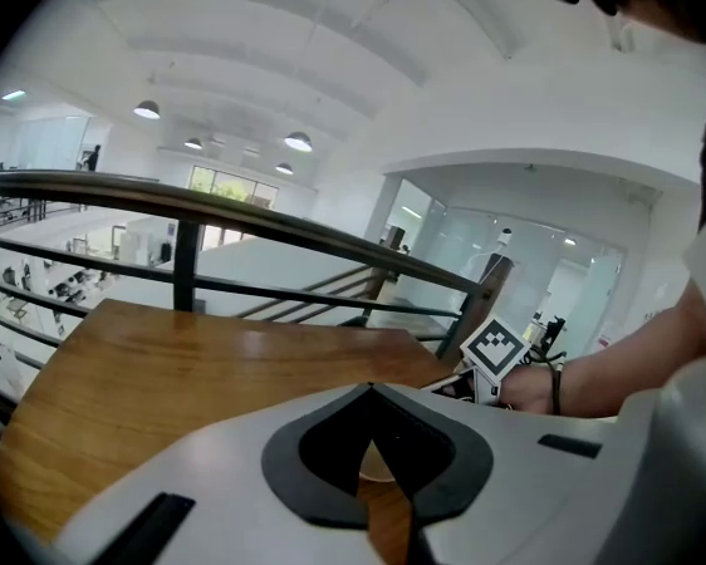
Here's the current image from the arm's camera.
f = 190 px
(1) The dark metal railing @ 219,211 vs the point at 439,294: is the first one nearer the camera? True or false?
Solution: True.
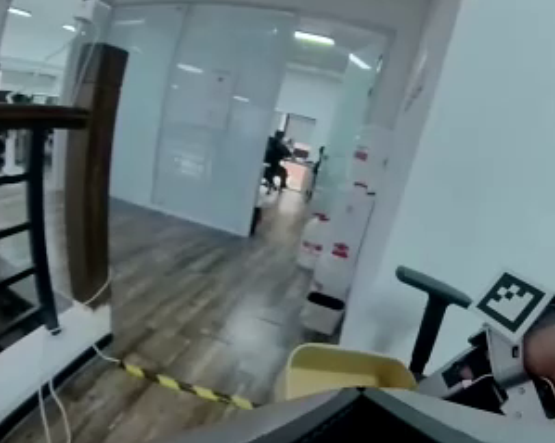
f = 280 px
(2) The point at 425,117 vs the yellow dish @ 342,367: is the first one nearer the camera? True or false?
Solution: False.
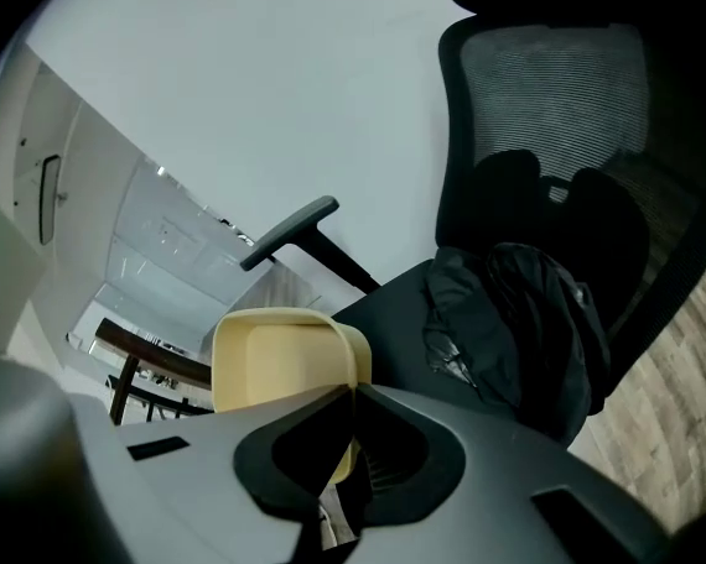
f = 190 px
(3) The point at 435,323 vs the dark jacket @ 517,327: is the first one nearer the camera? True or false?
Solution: False.
